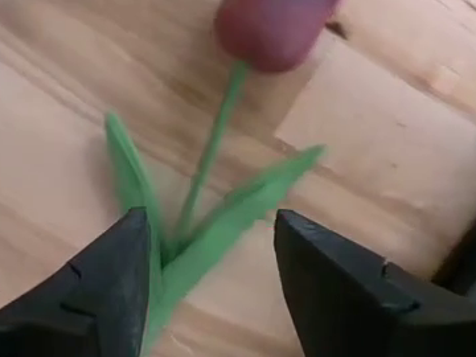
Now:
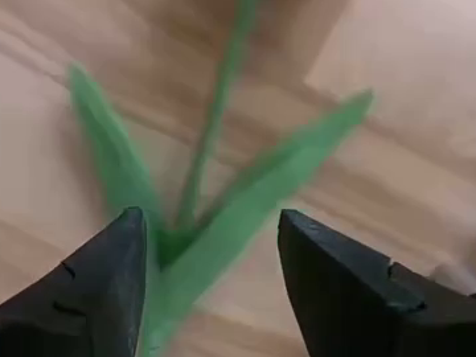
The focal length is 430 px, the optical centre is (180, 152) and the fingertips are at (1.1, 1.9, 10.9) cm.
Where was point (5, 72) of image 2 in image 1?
[55, 112]
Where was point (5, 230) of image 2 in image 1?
[39, 233]
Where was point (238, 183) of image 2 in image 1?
[223, 205]
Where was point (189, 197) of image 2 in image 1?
[186, 215]
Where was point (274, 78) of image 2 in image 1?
[253, 132]
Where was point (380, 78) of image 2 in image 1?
[328, 137]
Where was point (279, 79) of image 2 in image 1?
[257, 133]
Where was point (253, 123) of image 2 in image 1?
[236, 163]
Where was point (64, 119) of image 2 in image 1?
[97, 150]
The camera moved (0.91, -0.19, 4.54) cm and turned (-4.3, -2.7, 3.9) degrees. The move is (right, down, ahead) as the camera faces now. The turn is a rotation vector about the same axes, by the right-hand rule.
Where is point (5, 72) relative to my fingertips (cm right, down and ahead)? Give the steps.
In image 1: (55, 112)
Lens distortion: small
Corrected for the turn = (55, 112) rotated by (4.3, 2.7, -3.9) degrees = (72, 88)
Disparity in x = 72 − 5 = 67 px
Pixels from centre = 72 − 180 = -108 px
Depth = (focal length × move right − pixels from centre × move ahead) / disparity = (430 × 0.91 − (-108) × 4.54) / 67 = (391.3 − (-490.32)) / 67 = 881.62 / 67 = 13.2 cm
Right of the camera = (x − centre x) × depth / focal length = (5 − 180) × 13.2 / 430 = -5.4 cm
Down from the camera = (y − centre y) × depth / focal length = (72 − 152) × 13.2 / 430 = -2.5 cm
Offset = (right, down, depth) − fingertips = (-5.4, -2.5, 13.2) − (1.1, 1.9, 10.9) = (-6.5, -4.4, 2.3) cm
Between the fingers? no
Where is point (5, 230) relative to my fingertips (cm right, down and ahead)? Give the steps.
In image 1: (39, 233)
Lens distortion: small
Corrected for the turn = (39, 233) rotated by (4.3, 2.7, -3.9) degrees = (67, 208)
Disparity in x = 67 − 5 = 62 px
Pixels from centre = 67 − 180 = -113 px
Depth = (focal length × move right − pixels from centre × move ahead) / disparity = (430 × 0.91 − (-113) × 4.54) / 62 = (391.3 − (-513.02)) / 62 = 904.32 / 62 = 14.6 cm
Right of the camera = (x − centre x) × depth / focal length = (5 − 180) × 14.6 / 430 = -5.9 cm
Down from the camera = (y − centre y) × depth / focal length = (230 − 152) × 14.6 / 430 = 2.6 cm
Offset = (right, down, depth) − fingertips = (-5.9, 2.6, 14.6) − (1.1, 1.9, 10.9) = (-7.0, 0.7, 3.7) cm
Between the fingers? no
